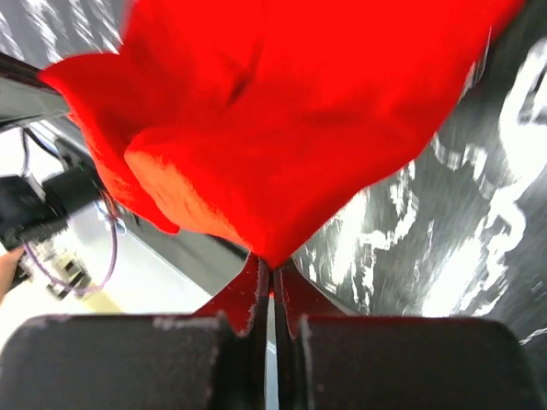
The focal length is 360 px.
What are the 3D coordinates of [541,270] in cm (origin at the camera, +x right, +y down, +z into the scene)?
(13.5, 3.3, 17.8)

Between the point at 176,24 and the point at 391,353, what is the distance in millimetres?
233

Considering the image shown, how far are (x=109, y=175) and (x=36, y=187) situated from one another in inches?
13.19

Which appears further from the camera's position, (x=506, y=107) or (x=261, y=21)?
(x=261, y=21)

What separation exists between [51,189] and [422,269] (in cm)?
46.9

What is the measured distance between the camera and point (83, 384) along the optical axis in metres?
0.030

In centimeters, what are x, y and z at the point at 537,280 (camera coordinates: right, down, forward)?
(13.6, 3.9, 18.3)

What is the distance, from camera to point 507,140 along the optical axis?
159 millimetres

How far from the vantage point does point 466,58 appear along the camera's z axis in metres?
0.143

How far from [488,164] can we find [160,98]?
18.2 centimetres

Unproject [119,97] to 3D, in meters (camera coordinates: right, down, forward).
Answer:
(-0.090, -0.063, 0.209)

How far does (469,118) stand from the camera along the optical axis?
0.165 metres

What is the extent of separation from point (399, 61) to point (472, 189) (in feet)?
0.252

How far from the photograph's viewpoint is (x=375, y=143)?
0.164 meters

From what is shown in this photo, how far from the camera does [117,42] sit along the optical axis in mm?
322

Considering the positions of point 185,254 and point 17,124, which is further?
point 185,254

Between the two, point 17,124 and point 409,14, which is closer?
point 409,14

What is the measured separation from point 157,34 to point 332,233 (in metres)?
0.178

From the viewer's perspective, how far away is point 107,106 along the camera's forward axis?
203 millimetres

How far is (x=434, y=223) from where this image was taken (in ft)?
0.674

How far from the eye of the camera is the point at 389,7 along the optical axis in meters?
0.150

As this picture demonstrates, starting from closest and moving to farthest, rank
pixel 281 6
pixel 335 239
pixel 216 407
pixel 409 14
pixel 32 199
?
pixel 216 407, pixel 409 14, pixel 281 6, pixel 335 239, pixel 32 199

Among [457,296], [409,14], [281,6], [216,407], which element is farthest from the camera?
[457,296]
